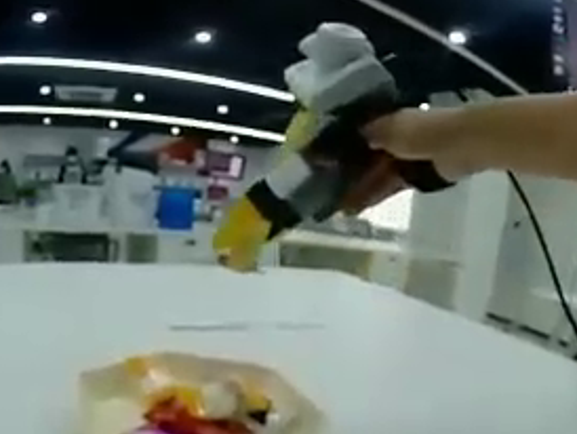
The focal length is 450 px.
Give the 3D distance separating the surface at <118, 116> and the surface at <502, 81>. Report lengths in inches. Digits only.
184.3
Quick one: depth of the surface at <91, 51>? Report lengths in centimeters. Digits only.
445.6
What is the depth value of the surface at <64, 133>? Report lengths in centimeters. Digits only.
558.7
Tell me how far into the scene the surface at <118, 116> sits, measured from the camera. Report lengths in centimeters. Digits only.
572.8
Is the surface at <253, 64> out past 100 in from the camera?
yes
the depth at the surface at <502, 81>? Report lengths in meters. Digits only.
3.821
